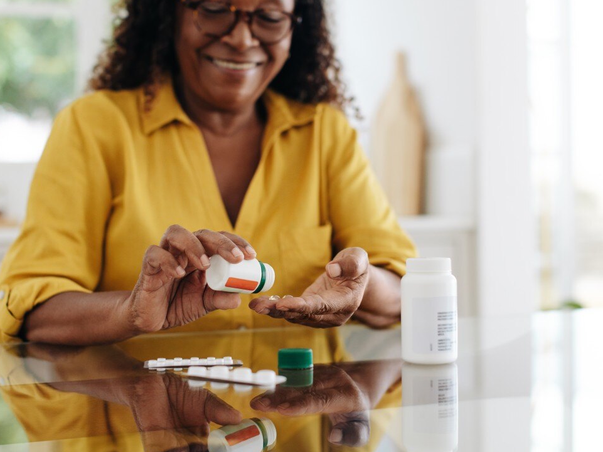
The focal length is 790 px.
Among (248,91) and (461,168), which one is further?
(461,168)

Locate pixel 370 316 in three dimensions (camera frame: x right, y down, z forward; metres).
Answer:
(0.11, 0.15, 1.31)

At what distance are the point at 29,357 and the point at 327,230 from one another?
2.05 feet

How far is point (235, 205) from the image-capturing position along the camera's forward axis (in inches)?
59.6

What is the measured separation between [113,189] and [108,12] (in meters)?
1.65

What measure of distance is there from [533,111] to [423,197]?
1046 millimetres

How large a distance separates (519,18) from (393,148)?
0.57 meters

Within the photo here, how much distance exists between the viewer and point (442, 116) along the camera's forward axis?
2.64m

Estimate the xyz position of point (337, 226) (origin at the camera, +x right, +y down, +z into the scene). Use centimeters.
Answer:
(7, 0, 155)

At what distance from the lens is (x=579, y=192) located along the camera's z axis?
3.62 m

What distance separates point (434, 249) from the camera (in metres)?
2.43

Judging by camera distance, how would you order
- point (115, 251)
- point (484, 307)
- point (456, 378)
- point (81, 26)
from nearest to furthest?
point (456, 378) < point (115, 251) < point (484, 307) < point (81, 26)

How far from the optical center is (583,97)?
3.56m

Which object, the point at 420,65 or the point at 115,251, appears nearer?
the point at 115,251

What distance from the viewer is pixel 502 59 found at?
2.49m

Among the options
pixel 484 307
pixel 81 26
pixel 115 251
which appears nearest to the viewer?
pixel 115 251

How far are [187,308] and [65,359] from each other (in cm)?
18

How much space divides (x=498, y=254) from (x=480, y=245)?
67 millimetres

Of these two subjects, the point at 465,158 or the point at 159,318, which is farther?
the point at 465,158

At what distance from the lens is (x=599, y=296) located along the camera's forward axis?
372 cm

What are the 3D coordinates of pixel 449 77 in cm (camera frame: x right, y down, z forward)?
(48, -48, 258)

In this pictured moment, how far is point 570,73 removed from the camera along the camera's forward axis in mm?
3523

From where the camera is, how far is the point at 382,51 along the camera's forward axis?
2.88 meters
